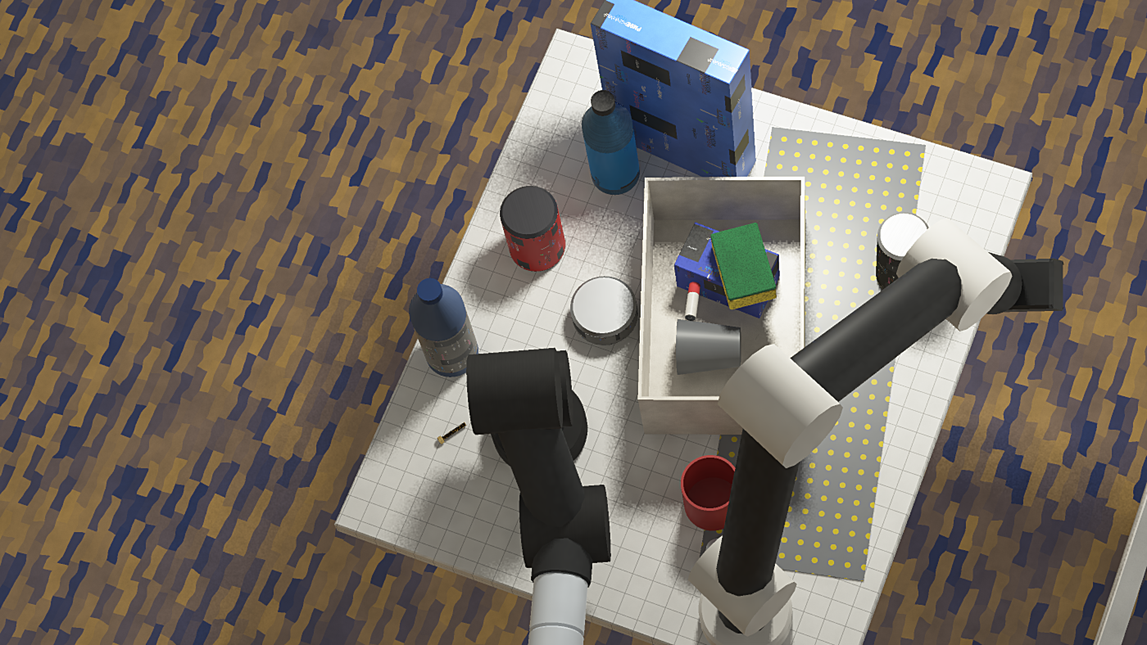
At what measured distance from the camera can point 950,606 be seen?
3.935 metres

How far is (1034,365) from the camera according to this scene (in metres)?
4.078

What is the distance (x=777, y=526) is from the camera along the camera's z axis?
9.024ft

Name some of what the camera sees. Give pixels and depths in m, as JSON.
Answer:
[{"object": "can", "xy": [532, 228], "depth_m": 3.184}]

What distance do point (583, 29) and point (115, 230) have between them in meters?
0.878

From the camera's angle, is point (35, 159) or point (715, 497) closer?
point (715, 497)

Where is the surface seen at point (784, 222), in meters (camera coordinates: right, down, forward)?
(0.273, -0.130, 3.271)

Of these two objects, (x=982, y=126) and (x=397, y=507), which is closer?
(x=397, y=507)

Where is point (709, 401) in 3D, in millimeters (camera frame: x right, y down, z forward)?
(164, 96, 3064)

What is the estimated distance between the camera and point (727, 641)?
302.9 cm

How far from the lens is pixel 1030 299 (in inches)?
113.42

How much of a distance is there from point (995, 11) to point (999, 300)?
159.3 centimetres

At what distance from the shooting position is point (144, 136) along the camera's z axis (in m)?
4.398

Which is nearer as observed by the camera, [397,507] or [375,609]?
[397,507]

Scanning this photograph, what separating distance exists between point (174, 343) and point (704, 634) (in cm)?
148.2

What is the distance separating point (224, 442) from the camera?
13.643ft

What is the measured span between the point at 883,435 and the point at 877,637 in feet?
2.816

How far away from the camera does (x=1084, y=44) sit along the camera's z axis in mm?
4296
